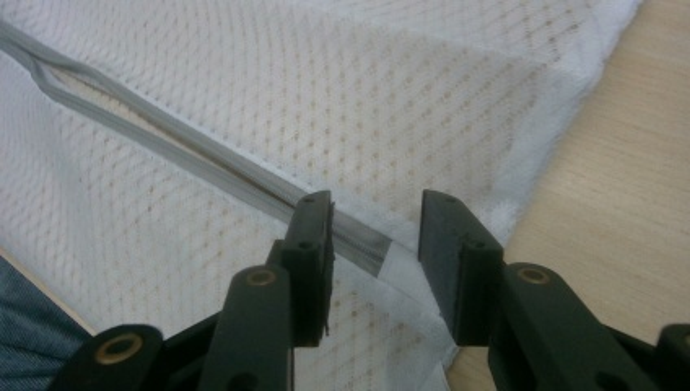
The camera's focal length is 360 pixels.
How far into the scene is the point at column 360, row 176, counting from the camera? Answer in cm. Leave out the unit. 14.6
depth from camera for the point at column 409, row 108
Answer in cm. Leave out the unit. 14.5
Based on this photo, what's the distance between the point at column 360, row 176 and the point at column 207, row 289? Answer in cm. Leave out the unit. 8.4
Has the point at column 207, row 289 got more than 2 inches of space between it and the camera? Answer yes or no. yes
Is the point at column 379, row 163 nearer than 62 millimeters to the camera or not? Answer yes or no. no
